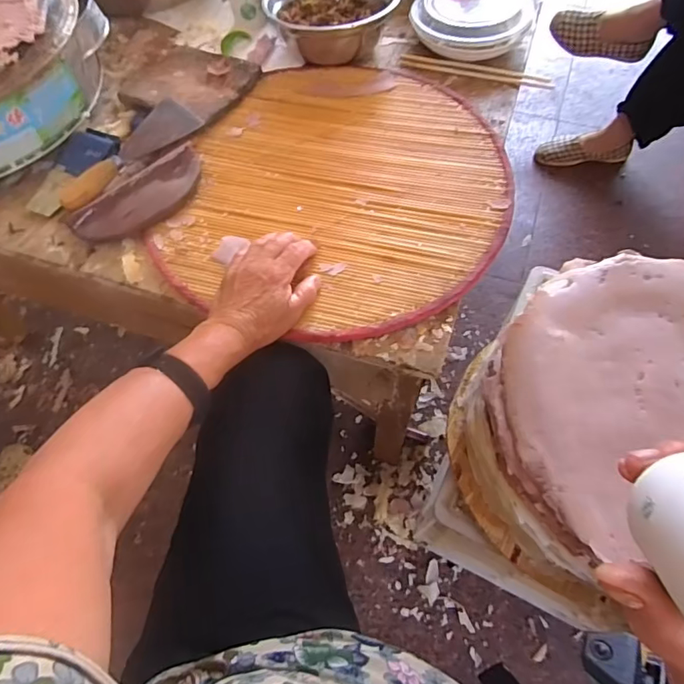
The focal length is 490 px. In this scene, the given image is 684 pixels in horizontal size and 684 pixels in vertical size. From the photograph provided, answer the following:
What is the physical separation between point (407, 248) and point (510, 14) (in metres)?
0.407

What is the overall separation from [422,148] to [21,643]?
594 mm

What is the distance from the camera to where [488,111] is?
0.646 m

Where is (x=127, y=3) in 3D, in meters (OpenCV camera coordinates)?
(-0.336, -0.531, 0.761)

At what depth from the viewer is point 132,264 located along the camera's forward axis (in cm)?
54.7

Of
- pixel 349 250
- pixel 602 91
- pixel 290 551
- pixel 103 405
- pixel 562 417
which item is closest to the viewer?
pixel 103 405

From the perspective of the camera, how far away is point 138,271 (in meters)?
0.546

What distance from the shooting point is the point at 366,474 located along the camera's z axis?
89.1cm

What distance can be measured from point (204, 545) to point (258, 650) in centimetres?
9.4

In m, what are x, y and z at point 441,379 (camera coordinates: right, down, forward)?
(0.200, 0.075, 0.969)

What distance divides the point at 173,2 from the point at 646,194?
1.094 m

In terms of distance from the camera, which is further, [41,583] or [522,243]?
[522,243]

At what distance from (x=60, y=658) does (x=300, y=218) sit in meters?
0.461

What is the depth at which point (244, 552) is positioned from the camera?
42.1 centimetres

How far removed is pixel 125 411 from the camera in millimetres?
343

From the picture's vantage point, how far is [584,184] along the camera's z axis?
1.193 m

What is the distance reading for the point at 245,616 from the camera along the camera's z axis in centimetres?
40.3

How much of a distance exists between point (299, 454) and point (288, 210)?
28.4cm

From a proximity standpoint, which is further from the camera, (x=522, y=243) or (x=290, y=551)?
(x=522, y=243)

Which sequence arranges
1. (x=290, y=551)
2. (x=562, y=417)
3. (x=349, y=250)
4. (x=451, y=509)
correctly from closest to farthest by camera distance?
(x=290, y=551) → (x=562, y=417) → (x=349, y=250) → (x=451, y=509)

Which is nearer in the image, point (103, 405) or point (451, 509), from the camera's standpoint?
point (103, 405)

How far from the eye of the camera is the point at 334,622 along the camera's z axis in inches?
17.22

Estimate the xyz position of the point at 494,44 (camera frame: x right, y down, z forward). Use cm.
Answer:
(21.1, -41.1, 66.9)
